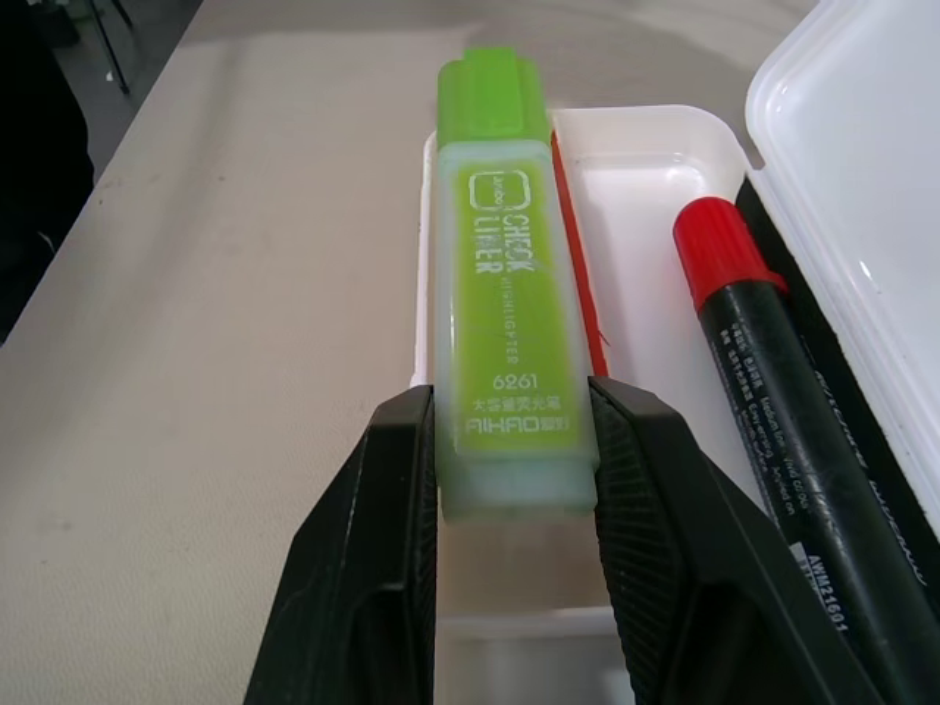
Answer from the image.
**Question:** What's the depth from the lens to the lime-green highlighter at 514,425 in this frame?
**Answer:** 3.5 inches

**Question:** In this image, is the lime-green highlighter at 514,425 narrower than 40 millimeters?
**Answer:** Yes

